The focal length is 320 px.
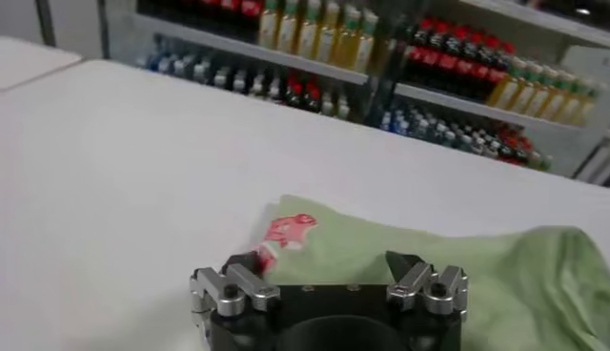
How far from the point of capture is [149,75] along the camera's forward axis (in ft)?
1.597

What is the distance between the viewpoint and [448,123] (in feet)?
4.856

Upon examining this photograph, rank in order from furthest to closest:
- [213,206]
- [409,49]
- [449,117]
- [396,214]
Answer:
[449,117], [409,49], [396,214], [213,206]

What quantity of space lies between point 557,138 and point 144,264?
1.853 m

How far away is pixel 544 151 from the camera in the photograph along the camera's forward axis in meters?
1.574

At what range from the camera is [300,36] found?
1.144 m

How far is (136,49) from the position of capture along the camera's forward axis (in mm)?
1275

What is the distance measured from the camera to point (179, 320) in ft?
0.663

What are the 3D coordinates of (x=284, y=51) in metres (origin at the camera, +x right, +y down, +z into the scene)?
(-0.076, -0.478, 1.159)

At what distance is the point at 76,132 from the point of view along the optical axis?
0.330m

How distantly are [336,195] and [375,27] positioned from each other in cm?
99.8

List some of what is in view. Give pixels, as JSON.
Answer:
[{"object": "shirt", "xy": [410, 248]}]

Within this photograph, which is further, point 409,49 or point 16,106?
point 409,49

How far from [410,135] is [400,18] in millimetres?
482

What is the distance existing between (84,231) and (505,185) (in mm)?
566

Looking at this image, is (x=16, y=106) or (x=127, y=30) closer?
(x=16, y=106)

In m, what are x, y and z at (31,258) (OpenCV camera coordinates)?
(-0.183, 0.052, 0.209)

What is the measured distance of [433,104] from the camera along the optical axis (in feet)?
4.971
